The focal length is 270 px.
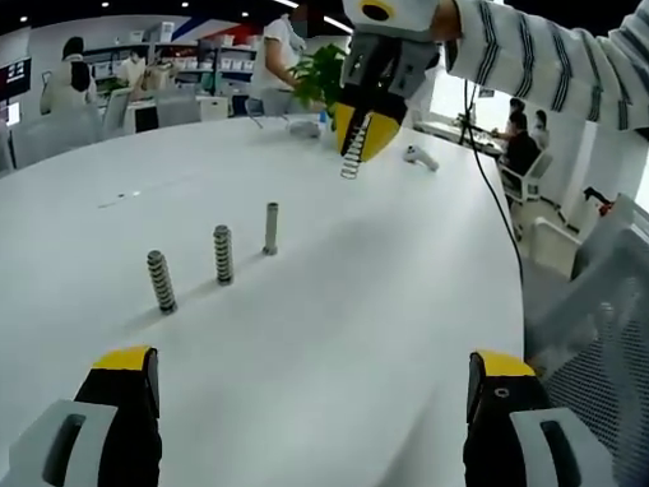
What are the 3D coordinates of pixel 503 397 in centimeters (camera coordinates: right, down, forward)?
(6.0, 5.2, 6.5)

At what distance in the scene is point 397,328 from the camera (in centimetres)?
22.7

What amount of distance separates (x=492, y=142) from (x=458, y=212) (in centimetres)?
302.1

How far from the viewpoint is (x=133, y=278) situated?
0.721 feet

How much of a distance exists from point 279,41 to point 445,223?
1.483m

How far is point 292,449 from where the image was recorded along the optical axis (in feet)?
0.421

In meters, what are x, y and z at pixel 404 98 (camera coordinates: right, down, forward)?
(0.068, -0.121, 0.196)

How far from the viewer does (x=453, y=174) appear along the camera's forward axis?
78.1 cm

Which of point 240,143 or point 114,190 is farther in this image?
point 240,143

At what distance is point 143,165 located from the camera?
1.608ft

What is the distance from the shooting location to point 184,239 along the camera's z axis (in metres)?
0.291

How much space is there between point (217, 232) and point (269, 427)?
0.155 metres

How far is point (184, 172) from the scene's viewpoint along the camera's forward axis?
47.0 cm

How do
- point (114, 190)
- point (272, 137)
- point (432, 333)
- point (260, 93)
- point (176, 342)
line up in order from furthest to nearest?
point (260, 93), point (272, 137), point (114, 190), point (432, 333), point (176, 342)

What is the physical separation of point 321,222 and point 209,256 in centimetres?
16.2

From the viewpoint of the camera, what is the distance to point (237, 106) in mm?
4620

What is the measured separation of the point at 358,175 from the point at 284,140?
343 mm

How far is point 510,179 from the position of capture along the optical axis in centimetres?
210.1

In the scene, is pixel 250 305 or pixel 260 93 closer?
pixel 250 305

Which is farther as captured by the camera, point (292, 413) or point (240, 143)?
point (240, 143)

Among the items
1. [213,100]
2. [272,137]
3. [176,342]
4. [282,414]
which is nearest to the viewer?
[282,414]

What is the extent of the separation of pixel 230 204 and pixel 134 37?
19.372ft

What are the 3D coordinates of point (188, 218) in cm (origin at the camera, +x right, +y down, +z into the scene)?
(-18.4, -3.2, 33.2)
